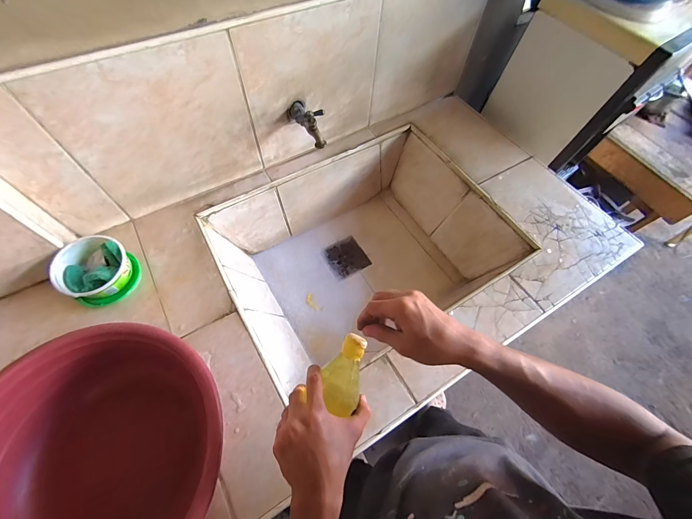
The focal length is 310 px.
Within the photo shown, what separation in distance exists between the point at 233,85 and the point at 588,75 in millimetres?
798

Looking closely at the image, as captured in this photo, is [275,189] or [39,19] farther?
[275,189]

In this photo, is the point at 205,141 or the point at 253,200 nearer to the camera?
the point at 205,141

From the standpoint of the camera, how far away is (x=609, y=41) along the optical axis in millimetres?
658

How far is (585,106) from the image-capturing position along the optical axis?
0.750 m

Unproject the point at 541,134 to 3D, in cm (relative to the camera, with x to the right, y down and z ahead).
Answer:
(55.1, -35.4, 86.5)

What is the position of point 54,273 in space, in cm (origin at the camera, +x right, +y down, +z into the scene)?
(-50.8, 2.4, 53.2)

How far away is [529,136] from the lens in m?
0.891

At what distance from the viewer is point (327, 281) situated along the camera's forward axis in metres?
0.787

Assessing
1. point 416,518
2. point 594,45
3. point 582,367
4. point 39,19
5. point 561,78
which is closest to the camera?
point 416,518

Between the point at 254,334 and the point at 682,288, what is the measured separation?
2450 millimetres

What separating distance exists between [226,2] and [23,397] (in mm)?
623

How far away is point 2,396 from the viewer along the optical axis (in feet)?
1.277

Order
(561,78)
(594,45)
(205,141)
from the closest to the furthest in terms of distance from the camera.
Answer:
(205,141) → (594,45) → (561,78)

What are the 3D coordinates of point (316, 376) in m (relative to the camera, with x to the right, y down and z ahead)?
(-0.034, 0.134, 0.351)

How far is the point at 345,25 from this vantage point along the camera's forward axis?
580 millimetres

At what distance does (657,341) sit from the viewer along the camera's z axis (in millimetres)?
1591

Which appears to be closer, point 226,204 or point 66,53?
point 66,53

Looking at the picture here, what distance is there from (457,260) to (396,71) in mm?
495

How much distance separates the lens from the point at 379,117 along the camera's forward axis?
32.43 inches

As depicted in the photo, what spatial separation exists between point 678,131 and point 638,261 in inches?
35.37

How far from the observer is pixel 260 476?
1.456 ft

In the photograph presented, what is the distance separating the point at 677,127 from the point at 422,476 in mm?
1724
